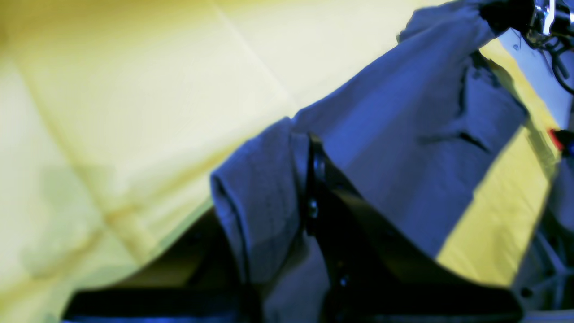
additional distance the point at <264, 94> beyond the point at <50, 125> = 82 millimeters.
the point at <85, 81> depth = 233 millimeters.
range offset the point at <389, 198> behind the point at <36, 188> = 81 millimeters.
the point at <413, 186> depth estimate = 302 millimeters.
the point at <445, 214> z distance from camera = 318 millimeters.
